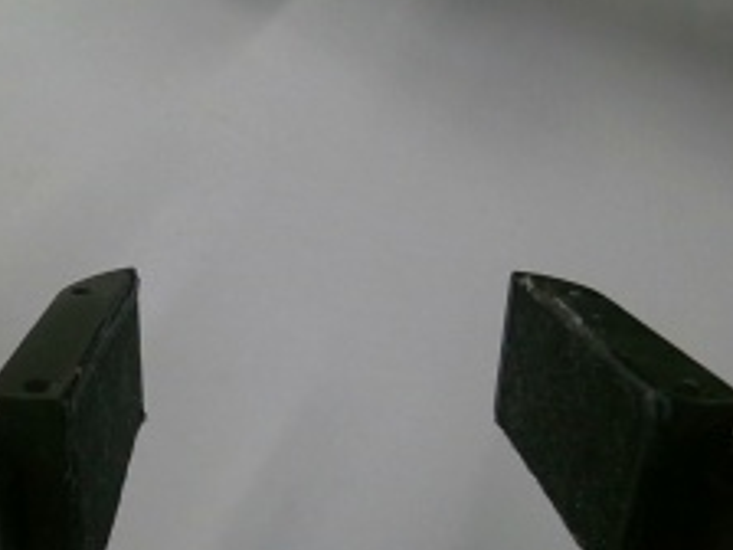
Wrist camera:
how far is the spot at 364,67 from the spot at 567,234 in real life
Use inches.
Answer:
About 4.0 in
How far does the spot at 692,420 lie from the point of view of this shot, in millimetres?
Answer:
About 76 mm
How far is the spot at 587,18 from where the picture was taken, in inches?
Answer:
About 13.3 in
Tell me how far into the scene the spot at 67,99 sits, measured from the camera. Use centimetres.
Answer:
About 24.0 cm
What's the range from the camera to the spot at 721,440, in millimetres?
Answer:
About 77 mm
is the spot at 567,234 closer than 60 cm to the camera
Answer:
Yes
